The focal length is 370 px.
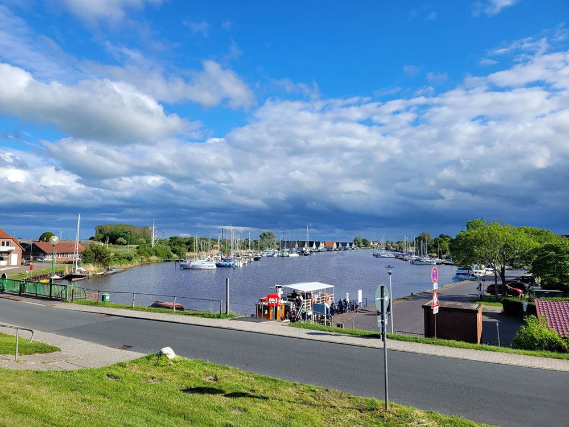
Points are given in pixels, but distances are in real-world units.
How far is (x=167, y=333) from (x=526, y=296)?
33256mm

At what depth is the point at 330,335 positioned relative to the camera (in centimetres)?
1593

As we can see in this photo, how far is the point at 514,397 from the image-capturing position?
29.7 feet

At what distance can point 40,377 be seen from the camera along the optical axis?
343 inches

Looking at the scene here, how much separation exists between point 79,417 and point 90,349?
24.2 feet

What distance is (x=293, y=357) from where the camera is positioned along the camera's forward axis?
1248 cm

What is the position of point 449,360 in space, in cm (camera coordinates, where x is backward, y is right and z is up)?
(-1231, 543, -481)

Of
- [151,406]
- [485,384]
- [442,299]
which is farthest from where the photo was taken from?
[442,299]

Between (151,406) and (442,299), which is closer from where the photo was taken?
(151,406)

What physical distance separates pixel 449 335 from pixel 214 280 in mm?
61629

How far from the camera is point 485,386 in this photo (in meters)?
9.80

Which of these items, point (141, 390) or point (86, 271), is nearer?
point (141, 390)

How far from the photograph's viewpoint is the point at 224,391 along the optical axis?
8.77m

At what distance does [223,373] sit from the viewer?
10195 mm

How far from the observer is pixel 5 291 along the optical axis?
30.0m

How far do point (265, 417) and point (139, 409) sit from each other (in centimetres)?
246

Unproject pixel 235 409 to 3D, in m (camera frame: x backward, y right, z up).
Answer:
(-7.67, -1.01, -4.01)

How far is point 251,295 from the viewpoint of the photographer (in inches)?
1940

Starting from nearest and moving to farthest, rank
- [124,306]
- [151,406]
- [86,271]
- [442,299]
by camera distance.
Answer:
[151,406]
[124,306]
[442,299]
[86,271]

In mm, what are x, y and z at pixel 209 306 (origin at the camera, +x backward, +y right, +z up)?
(-41969, -8443, -10418)

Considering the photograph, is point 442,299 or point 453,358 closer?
point 453,358

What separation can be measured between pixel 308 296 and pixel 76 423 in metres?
27.5

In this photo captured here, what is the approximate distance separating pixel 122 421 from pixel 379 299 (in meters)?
5.58
